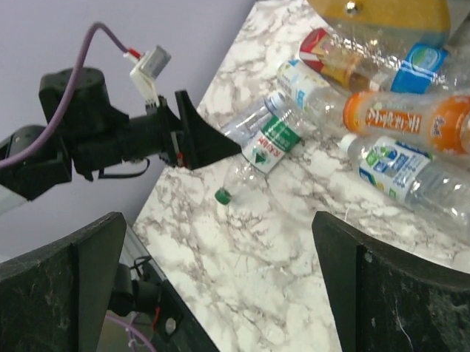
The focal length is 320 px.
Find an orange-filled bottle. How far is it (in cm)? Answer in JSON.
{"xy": [452, 124], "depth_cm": 32.5}
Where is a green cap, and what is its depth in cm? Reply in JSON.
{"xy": [223, 197], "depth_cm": 60.9}
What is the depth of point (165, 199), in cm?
82.2
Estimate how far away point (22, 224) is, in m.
0.768
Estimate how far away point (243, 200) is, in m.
0.629
